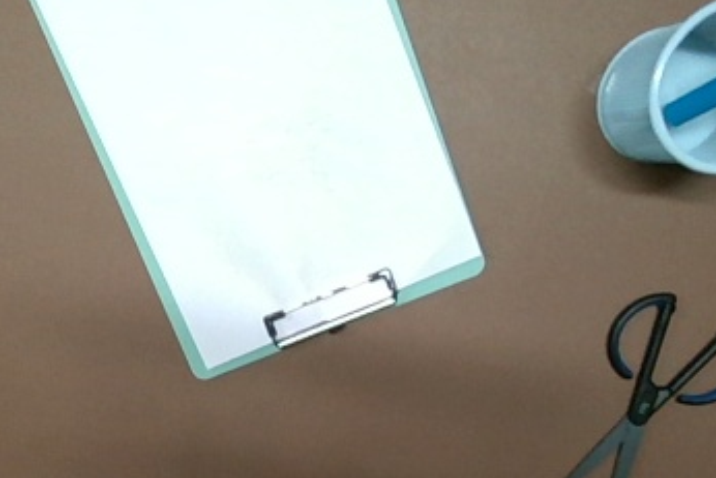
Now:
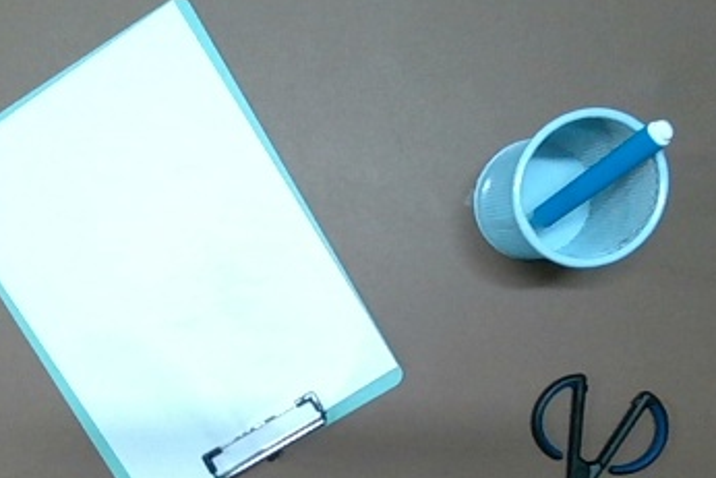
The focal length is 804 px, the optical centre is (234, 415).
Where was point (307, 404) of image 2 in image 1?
[380, 281]
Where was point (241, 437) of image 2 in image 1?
[306, 304]
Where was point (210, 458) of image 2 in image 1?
[271, 320]
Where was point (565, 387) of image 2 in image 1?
[652, 305]
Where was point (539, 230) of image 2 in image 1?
[669, 127]
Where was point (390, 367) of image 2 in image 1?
[473, 255]
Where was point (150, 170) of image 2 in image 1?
[258, 2]
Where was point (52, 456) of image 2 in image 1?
[112, 294]
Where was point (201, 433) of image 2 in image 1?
[267, 294]
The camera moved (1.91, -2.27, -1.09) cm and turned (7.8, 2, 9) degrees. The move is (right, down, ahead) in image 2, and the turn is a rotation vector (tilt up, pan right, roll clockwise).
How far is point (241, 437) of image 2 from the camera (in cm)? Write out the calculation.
In image 1: (306, 304)
Lens distortion: small
Without the rotation = (306, 304) rotated by (-7.8, -2, -9) degrees = (268, 406)
Shift in y = 406 - 437 = -31 px
Pixels from centre = 406 - 415 = -9 px
Depth = (focal length × move down - pixels from centre × move ahead) / shift = (804 × (-2.27) - (-9) × (-1.09)) / (-31) = (-1825.08 - 9.81) / (-31) = -1834.89 / (-31) = 59.2 cm
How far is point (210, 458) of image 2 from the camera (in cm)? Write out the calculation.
In image 1: (271, 320)
Lens distortion: small
Without the rotation = (271, 320) rotated by (-7.8, -2, -9) degrees = (236, 427)
Shift in y = 427 - 458 = -31 px
Pixels from centre = 427 - 415 = 12 px
Depth = (focal length × move down - pixels from centre × move ahead) / shift = (804 × (-2.27) - 12 × (-1.09)) / (-31) = (-1825.08 - (-13.08)) / (-31) = -1812 / (-31) = 58.5 cm
